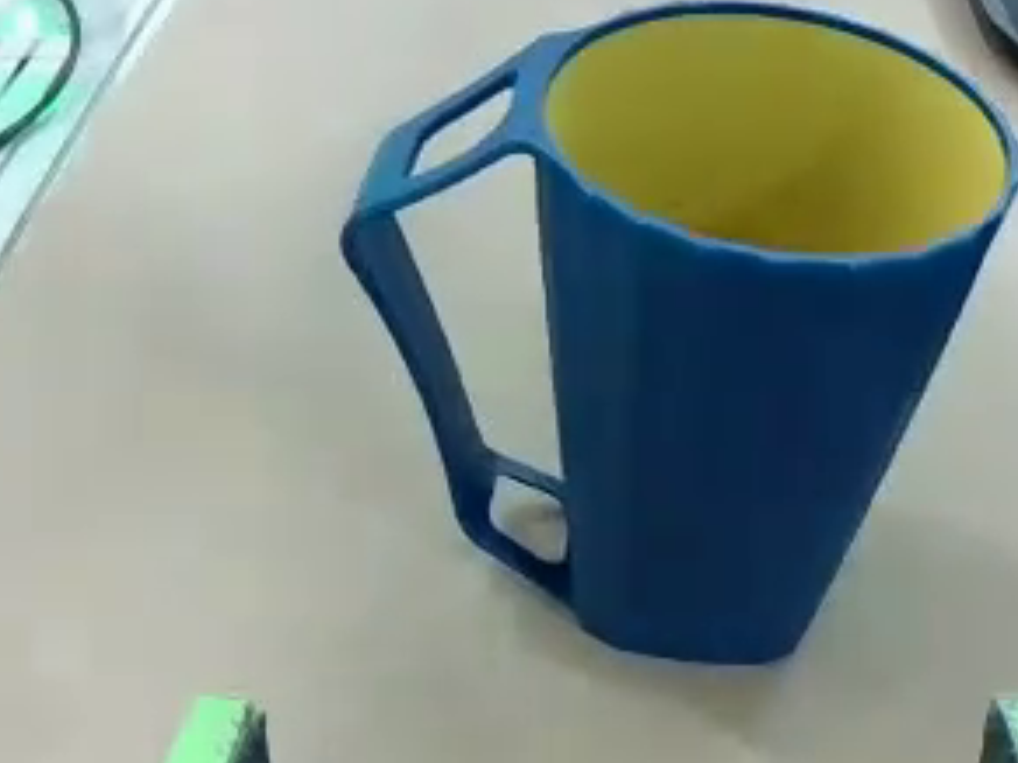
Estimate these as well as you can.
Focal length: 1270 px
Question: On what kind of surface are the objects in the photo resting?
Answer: They are resting on a plain, pale, smooth surface.

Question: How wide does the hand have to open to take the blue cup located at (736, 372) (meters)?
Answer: ~0.100 m.

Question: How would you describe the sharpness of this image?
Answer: The image is somewhat soft, with little fine detail.

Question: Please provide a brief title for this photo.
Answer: Blue Mug with a Yellow Interior

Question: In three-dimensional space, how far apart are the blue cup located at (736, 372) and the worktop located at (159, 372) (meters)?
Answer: ~0.181 m.

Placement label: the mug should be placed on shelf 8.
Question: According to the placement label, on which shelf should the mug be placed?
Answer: The mug should be placed on shelf 8.

